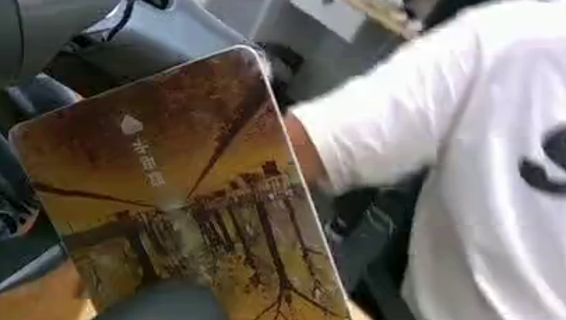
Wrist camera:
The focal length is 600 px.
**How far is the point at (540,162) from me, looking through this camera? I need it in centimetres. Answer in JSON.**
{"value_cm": 67.0}

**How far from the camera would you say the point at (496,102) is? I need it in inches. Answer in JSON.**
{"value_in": 26.8}

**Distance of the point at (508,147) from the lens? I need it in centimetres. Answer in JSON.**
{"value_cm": 67.9}

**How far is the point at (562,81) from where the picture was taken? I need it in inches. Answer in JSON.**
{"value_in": 26.1}

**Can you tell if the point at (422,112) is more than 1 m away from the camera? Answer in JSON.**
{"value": false}

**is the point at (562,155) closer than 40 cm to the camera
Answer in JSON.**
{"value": false}

